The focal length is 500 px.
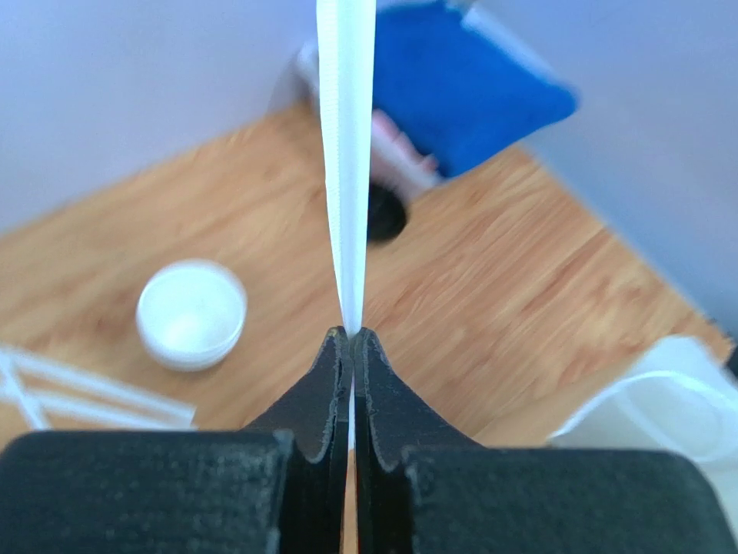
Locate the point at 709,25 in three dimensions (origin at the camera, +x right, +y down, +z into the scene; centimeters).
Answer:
(43.1, -31.9, 64.0)

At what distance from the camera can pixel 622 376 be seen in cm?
33.8

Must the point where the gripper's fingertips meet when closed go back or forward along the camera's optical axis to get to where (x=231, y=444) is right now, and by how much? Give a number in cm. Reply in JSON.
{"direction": "back", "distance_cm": 11.7}

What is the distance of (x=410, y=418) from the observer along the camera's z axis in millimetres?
85

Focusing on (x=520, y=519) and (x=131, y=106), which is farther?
(x=131, y=106)

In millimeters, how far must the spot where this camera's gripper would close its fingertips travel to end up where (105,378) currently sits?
428

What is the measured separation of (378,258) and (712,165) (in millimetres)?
500

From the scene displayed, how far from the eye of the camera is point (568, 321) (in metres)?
0.692

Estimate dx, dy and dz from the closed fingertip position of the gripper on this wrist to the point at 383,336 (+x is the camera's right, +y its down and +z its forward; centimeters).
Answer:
(2.2, 5.1, 44.9)

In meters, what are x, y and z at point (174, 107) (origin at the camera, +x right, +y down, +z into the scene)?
(-0.223, -0.194, 0.567)

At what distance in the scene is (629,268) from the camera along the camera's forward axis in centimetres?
77.6

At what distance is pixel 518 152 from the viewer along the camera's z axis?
2.724 feet

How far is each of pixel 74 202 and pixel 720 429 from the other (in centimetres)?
65.8

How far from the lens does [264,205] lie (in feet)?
2.092

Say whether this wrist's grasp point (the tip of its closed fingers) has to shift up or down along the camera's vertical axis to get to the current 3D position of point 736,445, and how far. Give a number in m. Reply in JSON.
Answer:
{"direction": "down", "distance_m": 0.104}

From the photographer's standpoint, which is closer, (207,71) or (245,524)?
(245,524)

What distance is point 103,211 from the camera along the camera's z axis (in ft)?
1.864

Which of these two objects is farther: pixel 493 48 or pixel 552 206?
pixel 552 206

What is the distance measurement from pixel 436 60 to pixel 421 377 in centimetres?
42.2

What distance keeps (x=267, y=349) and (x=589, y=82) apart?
2.076ft

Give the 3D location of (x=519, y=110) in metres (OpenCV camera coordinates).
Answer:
(0.196, -0.217, 0.658)

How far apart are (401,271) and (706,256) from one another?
50.7cm

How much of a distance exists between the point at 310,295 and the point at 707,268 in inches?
25.25

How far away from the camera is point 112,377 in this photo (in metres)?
0.486

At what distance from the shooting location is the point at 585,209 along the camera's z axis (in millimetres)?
813

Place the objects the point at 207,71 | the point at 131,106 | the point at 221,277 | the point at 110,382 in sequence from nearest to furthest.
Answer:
1. the point at 221,277
2. the point at 110,382
3. the point at 131,106
4. the point at 207,71

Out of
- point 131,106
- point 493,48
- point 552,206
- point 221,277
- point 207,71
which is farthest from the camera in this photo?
point 552,206
